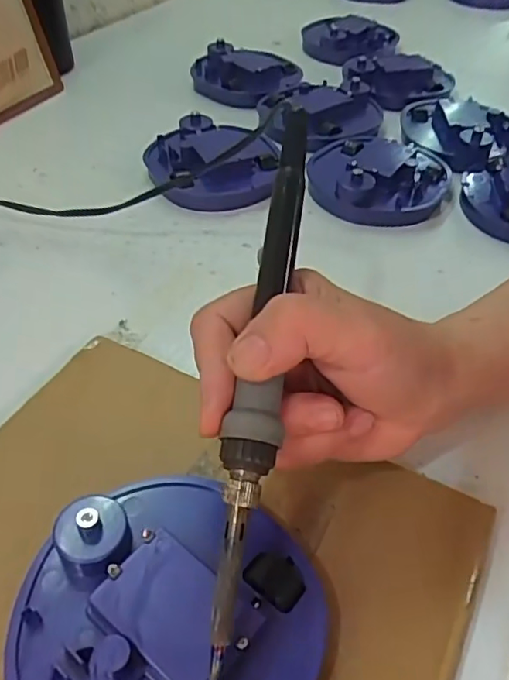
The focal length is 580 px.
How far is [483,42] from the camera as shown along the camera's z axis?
75.5 cm

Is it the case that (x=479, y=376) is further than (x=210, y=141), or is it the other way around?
(x=210, y=141)

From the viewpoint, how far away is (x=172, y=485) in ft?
0.818

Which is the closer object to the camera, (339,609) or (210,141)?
(339,609)

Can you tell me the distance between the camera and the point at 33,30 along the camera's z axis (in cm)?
54.0

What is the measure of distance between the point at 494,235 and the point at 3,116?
0.426 m

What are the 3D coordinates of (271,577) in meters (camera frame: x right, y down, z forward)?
(0.007, 0.091, 0.221)

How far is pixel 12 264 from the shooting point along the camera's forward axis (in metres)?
0.381

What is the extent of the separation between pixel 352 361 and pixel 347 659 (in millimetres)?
114

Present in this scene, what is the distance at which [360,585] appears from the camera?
0.237m

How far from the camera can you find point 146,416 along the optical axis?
0.995 ft

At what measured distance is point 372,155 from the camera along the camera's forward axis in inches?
17.62

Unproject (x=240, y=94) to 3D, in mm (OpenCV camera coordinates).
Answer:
(-14, -231, 549)

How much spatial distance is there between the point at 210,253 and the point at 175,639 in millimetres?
259

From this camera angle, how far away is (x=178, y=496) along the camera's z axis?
0.809ft

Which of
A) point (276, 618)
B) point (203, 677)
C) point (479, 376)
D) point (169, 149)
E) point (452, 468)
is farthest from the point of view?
point (169, 149)

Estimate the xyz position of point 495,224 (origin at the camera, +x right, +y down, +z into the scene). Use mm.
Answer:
(174, -83, 419)

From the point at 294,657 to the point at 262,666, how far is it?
12mm

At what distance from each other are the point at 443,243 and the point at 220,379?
10.75 inches

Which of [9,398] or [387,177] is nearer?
[9,398]

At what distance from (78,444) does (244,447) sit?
0.125 m

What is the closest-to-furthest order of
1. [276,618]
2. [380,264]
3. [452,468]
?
[276,618] < [452,468] < [380,264]

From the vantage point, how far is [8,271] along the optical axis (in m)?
0.374
